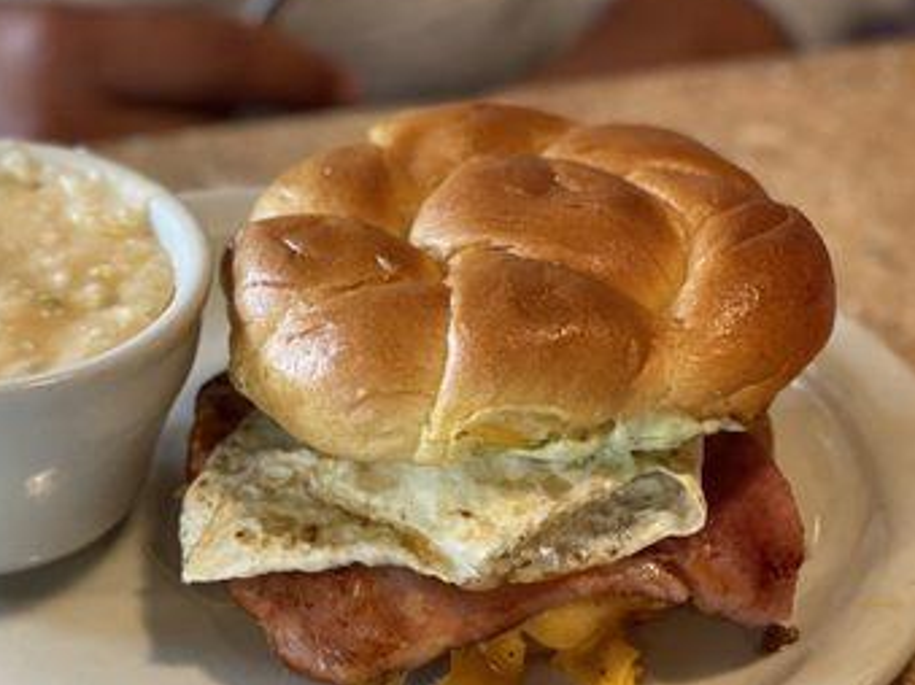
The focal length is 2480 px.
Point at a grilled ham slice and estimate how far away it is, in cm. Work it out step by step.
Position in the image: (454, 616)
Edges: (238, 600), (800, 546)
Span in the image = sqrt((800 - 238)**2 + (600 - 546)**2) = 565 px
Real span ~ 10.6 cm
Depth = focal length * real span / span in the image = 2480 * 10.6 / 565 = 46.5 cm
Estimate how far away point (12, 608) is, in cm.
49.9
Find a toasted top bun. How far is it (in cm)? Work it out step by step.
Position in the image: (516, 287)
Edges: (230, 298), (829, 271)
Span in the image = sqrt((829 - 230)**2 + (298 - 271)**2) = 600 px
Real span ~ 11.2 cm
Depth = focal length * real span / span in the image = 2480 * 11.2 / 600 = 46.3 cm
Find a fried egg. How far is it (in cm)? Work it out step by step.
Position in the image: (430, 511)
Edges: (182, 516), (700, 505)
Span in the image = sqrt((700 - 182)**2 + (516 - 505)**2) = 518 px
Real span ~ 9.6 cm
Depth = focal length * real span / span in the image = 2480 * 9.6 / 518 = 46.0 cm
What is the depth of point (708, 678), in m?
0.47
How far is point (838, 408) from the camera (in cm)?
53.8
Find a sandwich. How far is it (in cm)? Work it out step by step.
Position in the image: (500, 411)
Edges: (241, 605), (786, 206)
Span in the image = sqrt((786 - 241)**2 + (605 - 206)**2) = 675 px
Real span ~ 12.6 cm
Depth = focal length * real span / span in the image = 2480 * 12.6 / 675 = 46.3 cm
